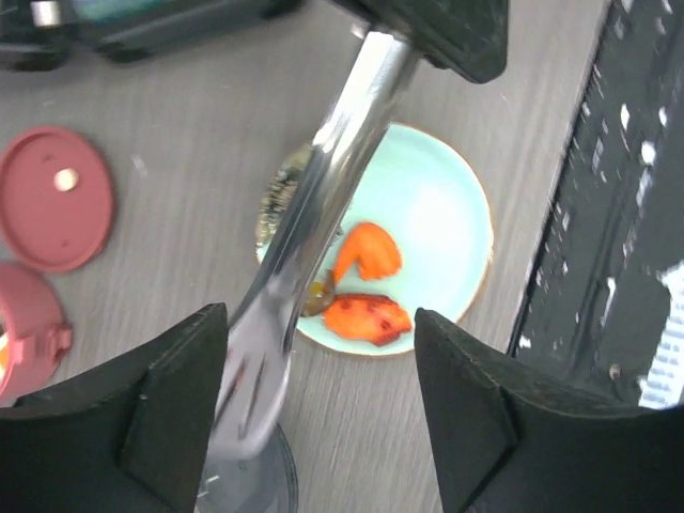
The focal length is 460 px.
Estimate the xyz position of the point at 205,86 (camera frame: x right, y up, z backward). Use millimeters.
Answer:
(-129, 161, -431)

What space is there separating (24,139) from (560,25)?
0.505m

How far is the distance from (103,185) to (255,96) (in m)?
0.173

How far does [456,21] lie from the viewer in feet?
0.479

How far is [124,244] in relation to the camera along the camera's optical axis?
0.452 m

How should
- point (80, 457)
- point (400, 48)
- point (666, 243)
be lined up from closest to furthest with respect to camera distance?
point (80, 457) < point (400, 48) < point (666, 243)

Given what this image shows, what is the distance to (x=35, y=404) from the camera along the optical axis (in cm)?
6.9

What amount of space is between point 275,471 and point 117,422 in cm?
39.6

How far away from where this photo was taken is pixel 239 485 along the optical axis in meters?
0.435

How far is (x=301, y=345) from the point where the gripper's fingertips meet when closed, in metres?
0.285

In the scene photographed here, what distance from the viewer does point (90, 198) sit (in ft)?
1.472

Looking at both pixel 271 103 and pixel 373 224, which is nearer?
pixel 373 224

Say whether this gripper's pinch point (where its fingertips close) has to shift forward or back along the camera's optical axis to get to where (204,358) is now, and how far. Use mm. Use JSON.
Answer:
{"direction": "back", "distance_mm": 27}

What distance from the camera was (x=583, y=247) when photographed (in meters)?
0.381

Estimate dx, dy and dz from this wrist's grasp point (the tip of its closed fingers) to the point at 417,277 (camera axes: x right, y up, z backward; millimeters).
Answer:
(71, 1, -248)

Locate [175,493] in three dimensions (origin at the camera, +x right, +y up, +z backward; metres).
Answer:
(-0.037, -0.052, -0.100)

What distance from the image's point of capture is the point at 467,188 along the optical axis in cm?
37.6

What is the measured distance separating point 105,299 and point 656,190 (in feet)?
1.655

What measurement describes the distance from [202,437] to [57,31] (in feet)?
1.389

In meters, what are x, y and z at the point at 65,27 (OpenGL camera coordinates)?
(-0.242, 0.201, -0.394)

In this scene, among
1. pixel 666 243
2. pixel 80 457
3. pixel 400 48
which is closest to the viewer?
pixel 80 457

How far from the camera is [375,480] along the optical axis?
41.8 cm

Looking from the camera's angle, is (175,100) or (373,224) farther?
(175,100)

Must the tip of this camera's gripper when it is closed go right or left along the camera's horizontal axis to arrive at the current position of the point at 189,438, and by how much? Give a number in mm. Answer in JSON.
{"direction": "left", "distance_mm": 29}

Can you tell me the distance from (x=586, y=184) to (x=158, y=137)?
38.5 cm

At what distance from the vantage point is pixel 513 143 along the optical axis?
1.274 ft

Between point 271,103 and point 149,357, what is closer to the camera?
point 149,357
